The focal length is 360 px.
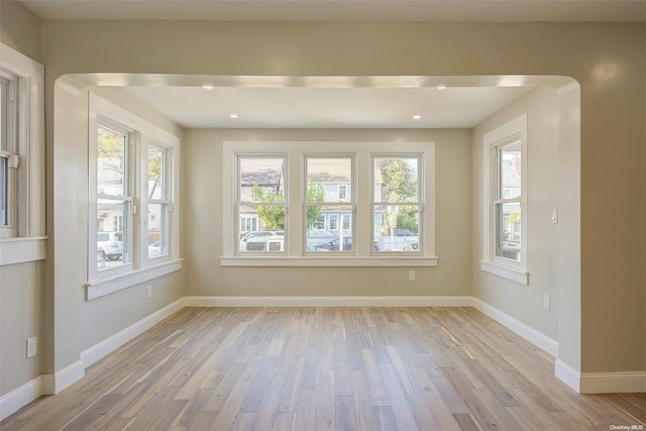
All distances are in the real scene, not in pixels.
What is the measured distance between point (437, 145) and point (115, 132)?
3922 mm

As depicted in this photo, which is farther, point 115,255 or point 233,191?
point 233,191

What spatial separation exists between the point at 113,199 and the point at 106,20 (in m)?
1.67

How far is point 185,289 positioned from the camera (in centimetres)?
504

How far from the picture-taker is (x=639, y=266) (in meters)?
2.56

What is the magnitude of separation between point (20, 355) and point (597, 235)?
395 cm

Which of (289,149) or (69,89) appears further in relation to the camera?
(289,149)

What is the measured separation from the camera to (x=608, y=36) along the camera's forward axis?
256cm

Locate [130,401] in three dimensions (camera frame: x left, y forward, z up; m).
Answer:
(1.30, 2.46, -1.26)

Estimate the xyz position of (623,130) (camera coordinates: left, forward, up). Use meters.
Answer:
(-2.11, 2.56, 0.60)

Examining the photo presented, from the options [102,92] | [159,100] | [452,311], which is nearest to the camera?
[102,92]

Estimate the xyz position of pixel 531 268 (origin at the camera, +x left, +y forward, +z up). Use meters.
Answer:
(-2.08, 3.64, -0.53)

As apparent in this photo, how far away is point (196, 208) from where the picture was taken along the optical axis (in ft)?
16.6

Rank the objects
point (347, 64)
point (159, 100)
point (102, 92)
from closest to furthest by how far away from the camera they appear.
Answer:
1. point (347, 64)
2. point (102, 92)
3. point (159, 100)

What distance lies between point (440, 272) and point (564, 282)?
235 centimetres

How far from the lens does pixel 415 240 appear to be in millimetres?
5172

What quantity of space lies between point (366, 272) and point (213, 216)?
226 cm

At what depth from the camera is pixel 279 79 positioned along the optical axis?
8.38ft

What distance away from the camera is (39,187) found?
8.14ft

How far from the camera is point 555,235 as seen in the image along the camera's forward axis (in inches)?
128

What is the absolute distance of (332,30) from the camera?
98.7 inches

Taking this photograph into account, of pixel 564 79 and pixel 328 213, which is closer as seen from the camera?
pixel 564 79

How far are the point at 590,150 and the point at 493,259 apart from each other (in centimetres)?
223
